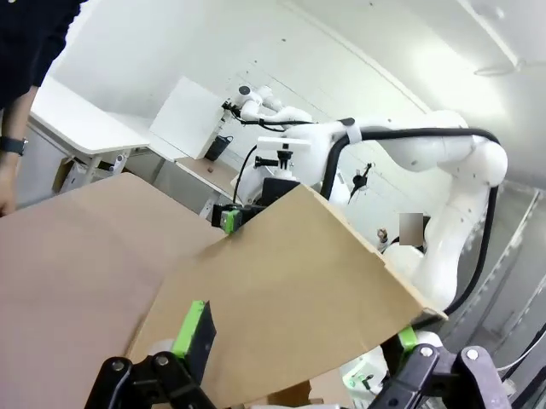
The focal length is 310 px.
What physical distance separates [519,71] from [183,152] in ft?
8.211

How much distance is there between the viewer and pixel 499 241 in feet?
8.673

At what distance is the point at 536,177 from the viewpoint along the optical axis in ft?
8.165

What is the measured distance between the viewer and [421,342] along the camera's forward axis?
9.4 cm

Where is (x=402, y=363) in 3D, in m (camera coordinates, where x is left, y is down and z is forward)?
(-0.046, 0.055, 0.095)

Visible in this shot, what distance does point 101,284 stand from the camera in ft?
1.146

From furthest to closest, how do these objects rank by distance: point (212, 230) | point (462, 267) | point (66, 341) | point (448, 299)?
1. point (462, 267)
2. point (212, 230)
3. point (448, 299)
4. point (66, 341)

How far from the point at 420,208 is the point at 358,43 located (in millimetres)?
2082

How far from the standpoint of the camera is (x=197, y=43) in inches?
109.73

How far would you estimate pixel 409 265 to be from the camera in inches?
27.17

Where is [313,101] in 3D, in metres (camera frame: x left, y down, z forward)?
(-0.422, -1.124, 3.087)

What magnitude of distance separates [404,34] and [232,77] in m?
1.729

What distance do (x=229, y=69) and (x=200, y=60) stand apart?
0.308 meters

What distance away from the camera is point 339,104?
3.108 metres

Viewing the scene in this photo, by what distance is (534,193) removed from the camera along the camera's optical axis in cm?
248.1

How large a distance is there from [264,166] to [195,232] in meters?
0.319

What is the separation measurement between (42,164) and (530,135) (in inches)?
151.11

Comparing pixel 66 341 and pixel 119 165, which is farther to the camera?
pixel 119 165

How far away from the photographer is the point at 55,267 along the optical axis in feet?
1.020

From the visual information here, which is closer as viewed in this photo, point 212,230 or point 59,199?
point 59,199

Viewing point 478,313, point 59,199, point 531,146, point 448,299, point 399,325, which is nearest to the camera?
point 399,325

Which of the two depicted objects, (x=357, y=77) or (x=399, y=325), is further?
(x=357, y=77)

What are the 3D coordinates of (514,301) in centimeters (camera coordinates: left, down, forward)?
(-219.5, 83.8, 210.2)
